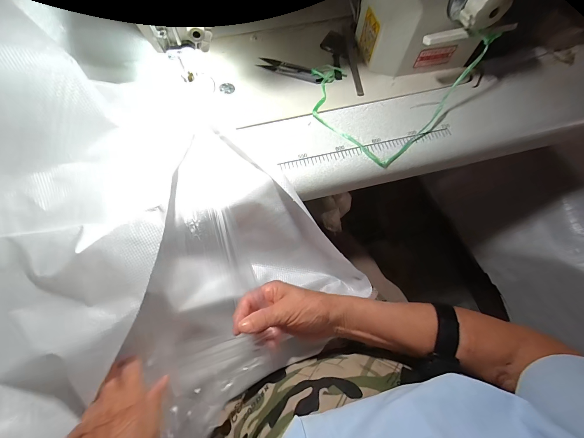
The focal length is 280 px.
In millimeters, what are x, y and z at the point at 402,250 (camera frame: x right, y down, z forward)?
(326, 92, 819)

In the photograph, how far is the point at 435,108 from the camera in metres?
0.368

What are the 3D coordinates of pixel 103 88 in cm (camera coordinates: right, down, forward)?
(-21.1, -14.6, 31.0)

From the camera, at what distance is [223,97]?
38.1 cm

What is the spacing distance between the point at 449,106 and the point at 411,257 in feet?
1.696

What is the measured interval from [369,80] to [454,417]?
0.398 metres

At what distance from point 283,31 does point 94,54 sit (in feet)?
0.861

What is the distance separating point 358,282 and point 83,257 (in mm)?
329

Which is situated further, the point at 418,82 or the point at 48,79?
the point at 418,82

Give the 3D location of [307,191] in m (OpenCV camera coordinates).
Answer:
(0.020, -0.034, 0.347)

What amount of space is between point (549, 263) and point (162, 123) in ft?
2.265

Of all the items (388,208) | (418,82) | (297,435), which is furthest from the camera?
(388,208)

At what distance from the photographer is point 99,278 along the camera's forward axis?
0.281 m

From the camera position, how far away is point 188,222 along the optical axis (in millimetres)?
320

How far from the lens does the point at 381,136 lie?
0.362 meters

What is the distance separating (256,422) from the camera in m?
0.307

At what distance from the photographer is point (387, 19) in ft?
1.122

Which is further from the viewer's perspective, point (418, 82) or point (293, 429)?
point (418, 82)

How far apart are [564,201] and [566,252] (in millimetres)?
90

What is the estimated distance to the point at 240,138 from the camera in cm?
34.8

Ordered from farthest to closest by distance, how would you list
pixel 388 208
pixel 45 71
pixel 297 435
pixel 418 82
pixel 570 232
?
pixel 388 208 > pixel 570 232 > pixel 418 82 > pixel 45 71 > pixel 297 435

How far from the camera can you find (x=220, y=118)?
1.194 feet

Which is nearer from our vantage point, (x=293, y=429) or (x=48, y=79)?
(x=293, y=429)
